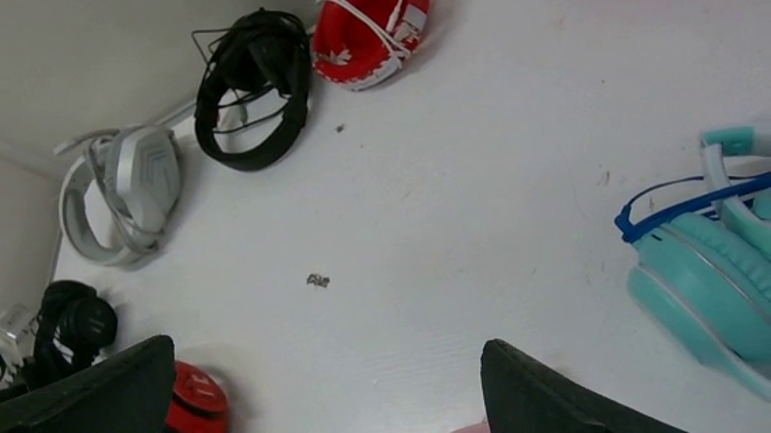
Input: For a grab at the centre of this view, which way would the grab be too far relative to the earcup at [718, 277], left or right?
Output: left
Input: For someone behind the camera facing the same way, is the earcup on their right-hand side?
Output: yes
